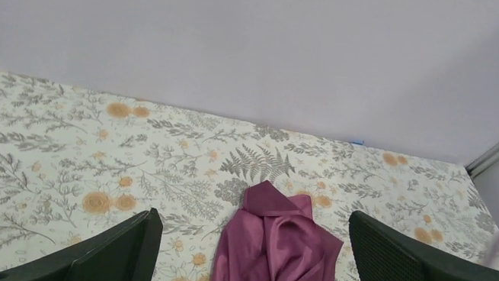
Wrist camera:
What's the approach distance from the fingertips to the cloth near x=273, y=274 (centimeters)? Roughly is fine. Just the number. 12
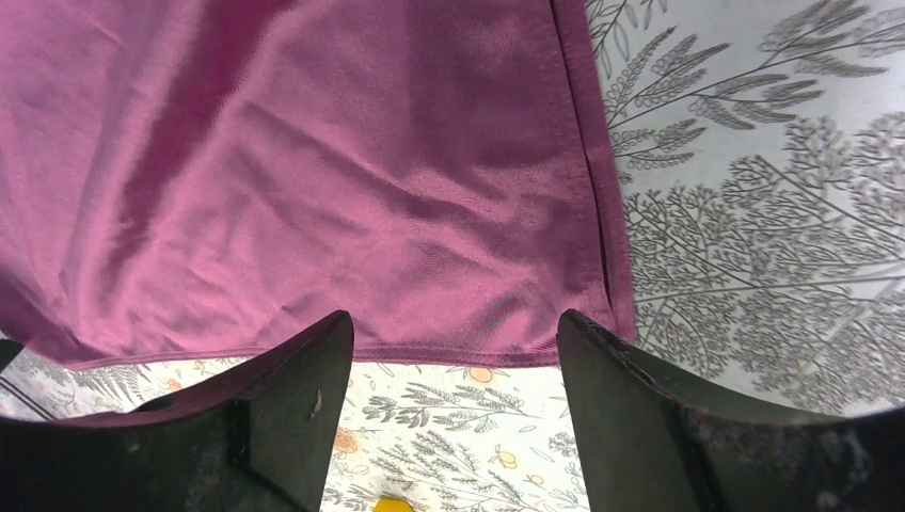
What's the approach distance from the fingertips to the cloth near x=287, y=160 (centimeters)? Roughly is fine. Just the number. 7
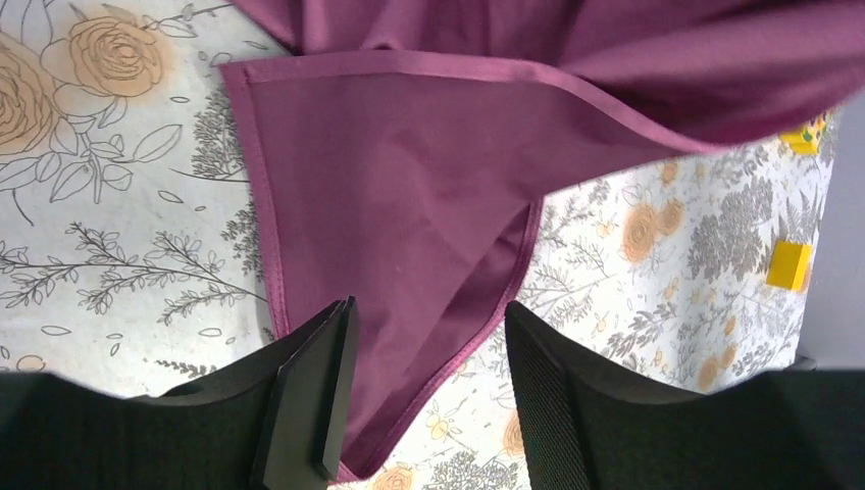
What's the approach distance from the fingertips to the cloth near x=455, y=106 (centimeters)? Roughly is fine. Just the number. 8
